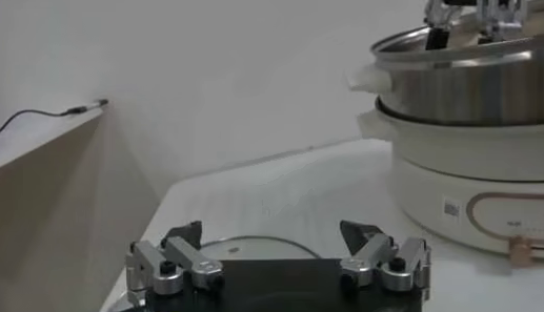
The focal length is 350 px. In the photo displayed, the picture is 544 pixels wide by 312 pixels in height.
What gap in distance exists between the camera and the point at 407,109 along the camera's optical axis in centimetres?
37.6

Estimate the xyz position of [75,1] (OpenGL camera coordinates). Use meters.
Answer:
(-0.389, 0.305, -0.647)

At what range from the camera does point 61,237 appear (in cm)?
82.9

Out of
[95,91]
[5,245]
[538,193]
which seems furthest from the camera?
[5,245]

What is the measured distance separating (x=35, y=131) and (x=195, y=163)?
315 millimetres

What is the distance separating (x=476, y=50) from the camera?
292 millimetres

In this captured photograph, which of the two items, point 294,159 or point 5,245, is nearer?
point 294,159

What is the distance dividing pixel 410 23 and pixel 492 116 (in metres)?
0.443

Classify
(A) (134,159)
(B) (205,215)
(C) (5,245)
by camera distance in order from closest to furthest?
1. (B) (205,215)
2. (A) (134,159)
3. (C) (5,245)

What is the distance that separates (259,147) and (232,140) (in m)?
0.062

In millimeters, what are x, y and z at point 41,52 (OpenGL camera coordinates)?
(-477, 215, -678)

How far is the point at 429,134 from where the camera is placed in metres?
0.356

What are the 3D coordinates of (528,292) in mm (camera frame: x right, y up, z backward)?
(230, -122, -324)

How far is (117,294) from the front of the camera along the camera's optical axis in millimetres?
448

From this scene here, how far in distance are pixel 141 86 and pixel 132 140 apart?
123 millimetres

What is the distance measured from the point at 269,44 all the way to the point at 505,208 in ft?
1.637

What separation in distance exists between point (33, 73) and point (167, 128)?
0.995 ft

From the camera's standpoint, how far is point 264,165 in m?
0.746

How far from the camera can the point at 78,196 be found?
792mm

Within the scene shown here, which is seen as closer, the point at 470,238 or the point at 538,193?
the point at 538,193

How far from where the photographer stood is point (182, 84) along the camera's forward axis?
0.710m

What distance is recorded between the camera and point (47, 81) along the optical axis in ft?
2.292

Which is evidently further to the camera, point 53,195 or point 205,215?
point 53,195
